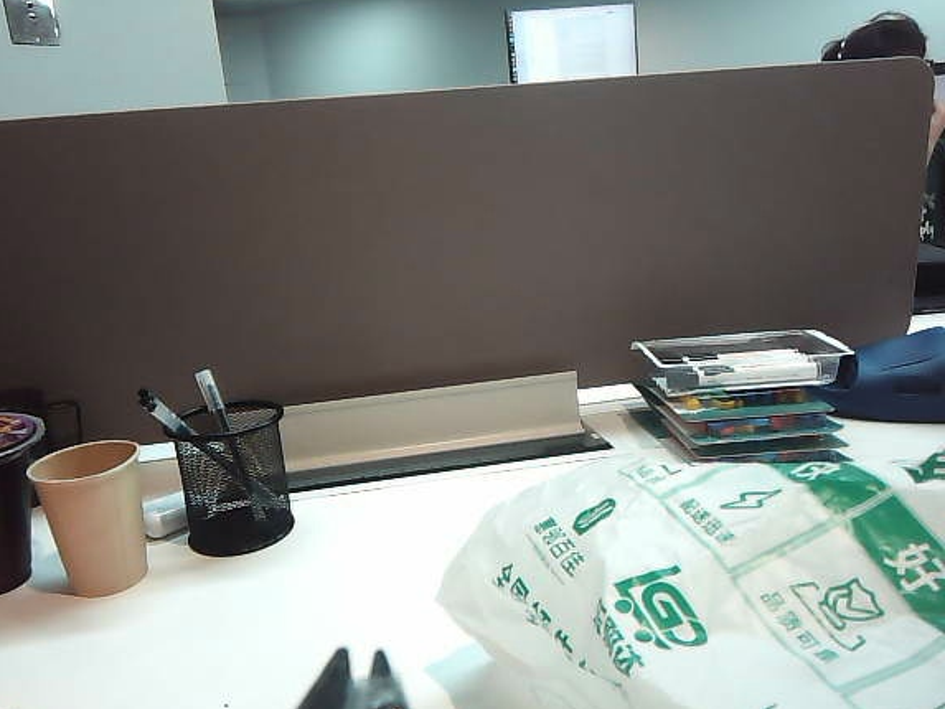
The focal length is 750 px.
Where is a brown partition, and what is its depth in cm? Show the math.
Pixel: (418, 261)
Opposite edges: (398, 95), (419, 388)
Apparent size = sqrt((419 - 398)**2 + (388 - 95)**2) = 294 px
Physical size ~ 29.1 cm
Distance from the camera = focal length * physical size / apparent size = 750 * 29.1 / 294 = 74.2 cm
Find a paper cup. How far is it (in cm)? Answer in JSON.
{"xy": [91, 516], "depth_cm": 50.4}
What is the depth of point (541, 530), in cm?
33.4
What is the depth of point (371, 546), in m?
0.565
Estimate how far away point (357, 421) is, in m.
0.757
